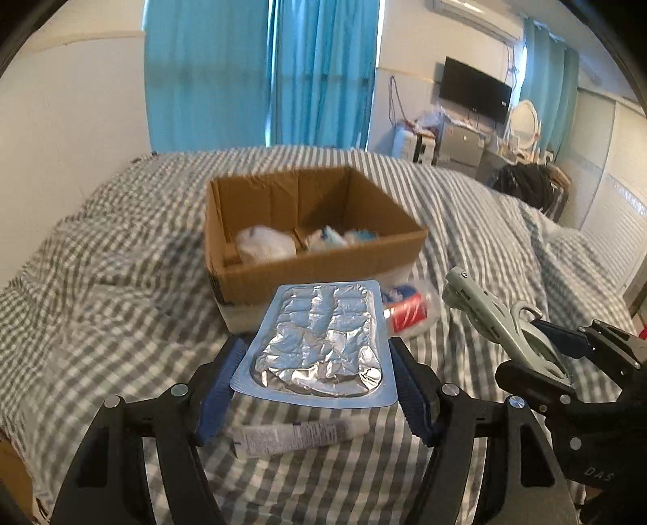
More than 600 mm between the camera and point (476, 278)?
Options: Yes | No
No
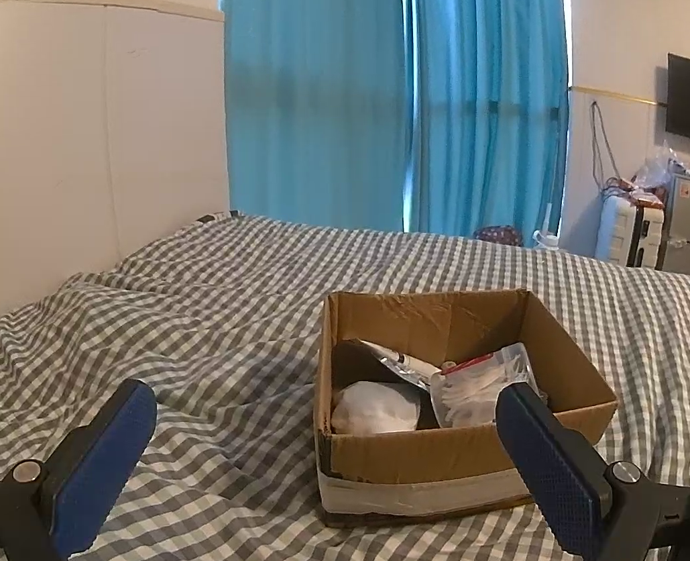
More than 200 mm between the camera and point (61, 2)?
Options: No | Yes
Yes
